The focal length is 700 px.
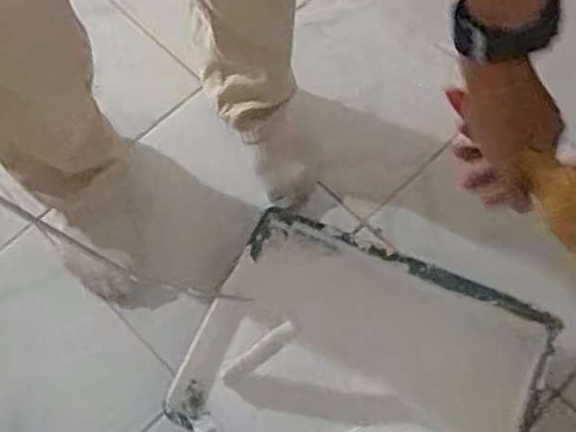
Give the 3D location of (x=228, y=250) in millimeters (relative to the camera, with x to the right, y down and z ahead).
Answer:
(-73, 42, 854)

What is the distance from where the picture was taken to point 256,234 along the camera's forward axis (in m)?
0.86

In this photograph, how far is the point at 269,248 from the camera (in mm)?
854

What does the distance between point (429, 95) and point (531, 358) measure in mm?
365

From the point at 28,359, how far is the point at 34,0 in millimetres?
429

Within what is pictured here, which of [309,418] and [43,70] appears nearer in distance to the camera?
[43,70]

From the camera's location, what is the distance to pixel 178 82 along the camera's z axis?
1.05m

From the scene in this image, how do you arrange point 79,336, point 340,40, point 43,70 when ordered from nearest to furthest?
point 43,70
point 79,336
point 340,40

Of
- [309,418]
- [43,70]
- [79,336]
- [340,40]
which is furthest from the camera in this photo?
[340,40]

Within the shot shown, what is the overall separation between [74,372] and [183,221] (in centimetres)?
22.4

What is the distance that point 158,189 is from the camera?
0.88 metres

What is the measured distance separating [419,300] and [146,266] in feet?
1.06

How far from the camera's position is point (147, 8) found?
3.455ft

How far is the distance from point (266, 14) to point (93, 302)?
0.41 metres

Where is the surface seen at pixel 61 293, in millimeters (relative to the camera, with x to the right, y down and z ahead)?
(-285, 97, 873)

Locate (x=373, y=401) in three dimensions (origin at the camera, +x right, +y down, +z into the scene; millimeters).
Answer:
(93, 204, 775)

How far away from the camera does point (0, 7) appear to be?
635 millimetres

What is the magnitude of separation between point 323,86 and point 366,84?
5.8 centimetres

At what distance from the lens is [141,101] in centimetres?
104.3

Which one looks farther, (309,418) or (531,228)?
(531,228)

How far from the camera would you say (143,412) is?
0.82m

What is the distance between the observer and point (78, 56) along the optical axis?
703 mm
